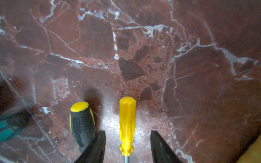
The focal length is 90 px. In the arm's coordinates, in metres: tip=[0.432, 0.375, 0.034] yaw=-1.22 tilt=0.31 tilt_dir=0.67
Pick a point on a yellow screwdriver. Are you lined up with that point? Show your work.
Yellow screwdriver: pixel (127, 124)
Where the gripper would land: (128, 130)
Error right in the picture: about -0.001 m
Error up in the picture: about 0.008 m
Picture right, in the arm's axes = (cos(yaw), sin(yaw)) = (cos(-1.22), sin(-1.22)) = (0.344, -0.939)
Picture up, in the arm's axes = (-sin(yaw), cos(yaw)) = (0.939, 0.344)
Move = error right * picture right + error up * picture up = -0.001 * (0.344, -0.939) + 0.008 * (0.939, 0.344) = (0.007, 0.004) m
Target = tip + move = (0.432, 0.375) + (0.007, 0.004) = (0.439, 0.379) m
Distance to move = sqrt(0.007^2 + 0.004^2) = 0.008 m
Lined up (within 0.02 m)? 0.008 < 0.02, so yes
